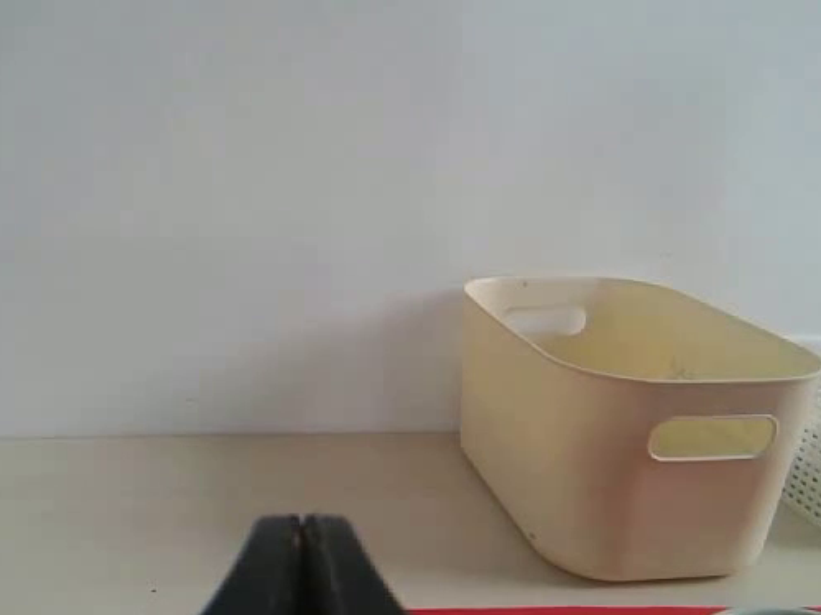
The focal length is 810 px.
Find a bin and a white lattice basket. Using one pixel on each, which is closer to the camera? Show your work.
Bin: at (619, 426), depth ≈ 46.2 cm
White lattice basket: at (816, 467), depth ≈ 58.3 cm
Comparison: 46.2 < 58.3
Closer: bin
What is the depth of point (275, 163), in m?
0.614
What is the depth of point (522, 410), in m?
0.539
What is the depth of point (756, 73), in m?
0.616
